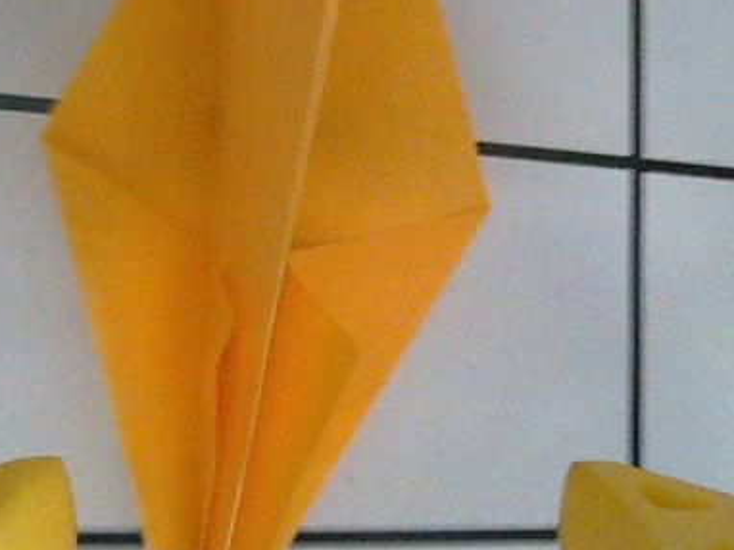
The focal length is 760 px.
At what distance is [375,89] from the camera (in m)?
0.193

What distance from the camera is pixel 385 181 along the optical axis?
19.2 cm

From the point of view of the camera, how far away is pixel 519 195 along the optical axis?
207mm

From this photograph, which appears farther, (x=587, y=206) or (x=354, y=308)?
(x=587, y=206)

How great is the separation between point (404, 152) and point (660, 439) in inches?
4.15

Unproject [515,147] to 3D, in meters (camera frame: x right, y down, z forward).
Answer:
(0.040, -0.035, 0.208)

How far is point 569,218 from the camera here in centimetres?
21.1

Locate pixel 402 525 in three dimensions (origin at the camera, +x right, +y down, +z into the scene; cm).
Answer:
(0.9, 6.2, 19.6)

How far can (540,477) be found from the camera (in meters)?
0.207

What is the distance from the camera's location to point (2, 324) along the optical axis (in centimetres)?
17.0

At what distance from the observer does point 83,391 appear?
17.5 centimetres

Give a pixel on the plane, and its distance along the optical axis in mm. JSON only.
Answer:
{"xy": [250, 197], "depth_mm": 165}

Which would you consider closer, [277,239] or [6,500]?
[6,500]

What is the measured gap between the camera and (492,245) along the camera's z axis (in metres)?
0.205

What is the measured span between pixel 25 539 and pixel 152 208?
100 mm

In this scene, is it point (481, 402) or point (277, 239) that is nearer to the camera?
point (277, 239)

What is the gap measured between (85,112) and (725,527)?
0.148 metres

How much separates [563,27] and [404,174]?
66 millimetres
